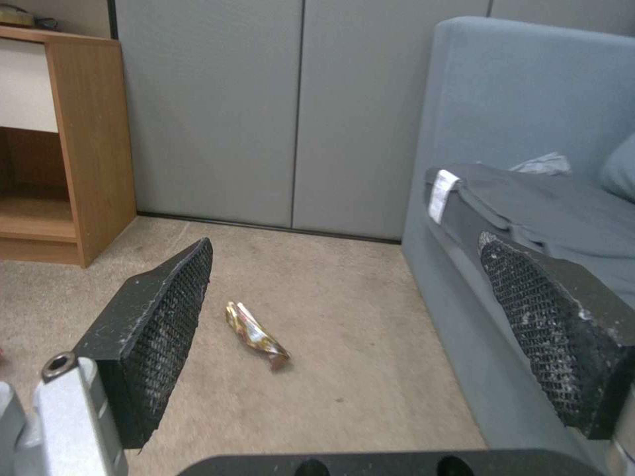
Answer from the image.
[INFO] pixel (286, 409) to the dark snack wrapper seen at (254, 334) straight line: 0.155 metres
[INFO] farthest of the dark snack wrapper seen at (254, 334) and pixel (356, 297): pixel (356, 297)
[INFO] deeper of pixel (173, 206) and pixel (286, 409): pixel (173, 206)
